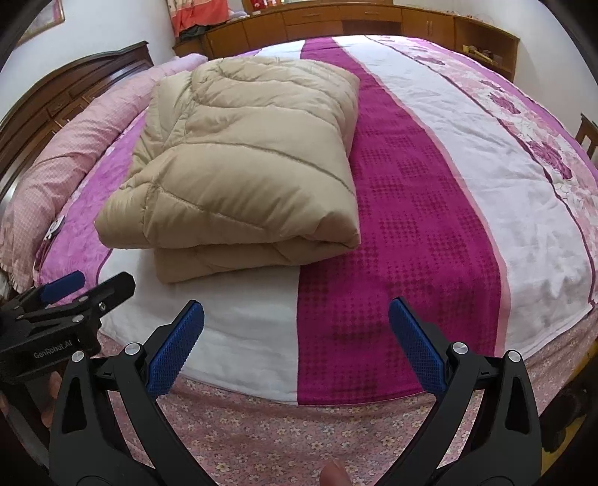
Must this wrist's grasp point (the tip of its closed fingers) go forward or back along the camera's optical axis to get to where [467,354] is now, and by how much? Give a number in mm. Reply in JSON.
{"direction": "back", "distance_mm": 74}

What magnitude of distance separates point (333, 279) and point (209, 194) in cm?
11.2

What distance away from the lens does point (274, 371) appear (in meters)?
0.163

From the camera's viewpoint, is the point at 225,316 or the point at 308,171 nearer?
the point at 308,171

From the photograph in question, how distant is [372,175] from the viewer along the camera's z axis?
0.242 meters

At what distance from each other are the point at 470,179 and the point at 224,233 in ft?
0.903

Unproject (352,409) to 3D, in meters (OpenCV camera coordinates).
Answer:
(0.047, 0.140, 0.143)

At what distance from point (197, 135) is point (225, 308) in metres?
0.152

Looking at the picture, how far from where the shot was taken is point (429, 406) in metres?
0.128

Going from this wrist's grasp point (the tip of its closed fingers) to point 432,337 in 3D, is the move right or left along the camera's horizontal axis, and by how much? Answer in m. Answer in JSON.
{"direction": "right", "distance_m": 0.052}

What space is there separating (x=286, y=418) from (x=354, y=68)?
0.734 m

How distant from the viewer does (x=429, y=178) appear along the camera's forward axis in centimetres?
22.2

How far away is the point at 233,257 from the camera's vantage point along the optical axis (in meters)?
0.177

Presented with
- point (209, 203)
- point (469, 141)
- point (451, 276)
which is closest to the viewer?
point (209, 203)

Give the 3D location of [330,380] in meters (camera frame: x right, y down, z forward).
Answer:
(0.027, 0.113, 0.153)

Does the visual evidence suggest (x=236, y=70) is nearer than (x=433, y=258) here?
No

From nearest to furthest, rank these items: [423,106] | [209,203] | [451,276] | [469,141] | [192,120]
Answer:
[209,203]
[451,276]
[192,120]
[469,141]
[423,106]

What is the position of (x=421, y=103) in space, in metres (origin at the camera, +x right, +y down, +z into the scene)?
(0.235, -0.253, 0.323)

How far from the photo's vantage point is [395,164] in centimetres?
24.8

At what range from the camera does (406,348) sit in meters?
0.085

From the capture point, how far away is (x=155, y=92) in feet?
0.640

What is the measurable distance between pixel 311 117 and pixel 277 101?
0.032 metres

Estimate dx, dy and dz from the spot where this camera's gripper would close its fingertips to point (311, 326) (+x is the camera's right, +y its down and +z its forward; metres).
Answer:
(0.011, 0.031, 0.036)

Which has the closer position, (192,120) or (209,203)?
(209,203)

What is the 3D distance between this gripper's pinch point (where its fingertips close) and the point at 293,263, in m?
0.049

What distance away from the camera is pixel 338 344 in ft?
0.527

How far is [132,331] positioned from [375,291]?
0.884ft
